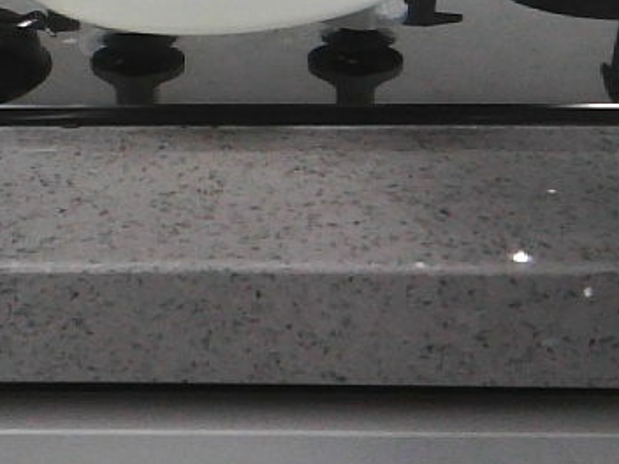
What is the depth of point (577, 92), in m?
0.854
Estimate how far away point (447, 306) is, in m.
0.236
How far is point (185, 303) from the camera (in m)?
0.236
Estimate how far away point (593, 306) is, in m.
0.234
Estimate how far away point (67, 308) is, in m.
0.237
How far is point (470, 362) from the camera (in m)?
0.243
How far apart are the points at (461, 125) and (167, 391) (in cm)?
13.7
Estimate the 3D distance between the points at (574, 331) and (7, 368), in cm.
15.8
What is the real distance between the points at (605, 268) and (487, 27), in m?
0.628
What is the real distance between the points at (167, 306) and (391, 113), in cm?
11.8
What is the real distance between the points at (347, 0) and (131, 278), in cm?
9.8
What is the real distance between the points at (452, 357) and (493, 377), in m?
0.013
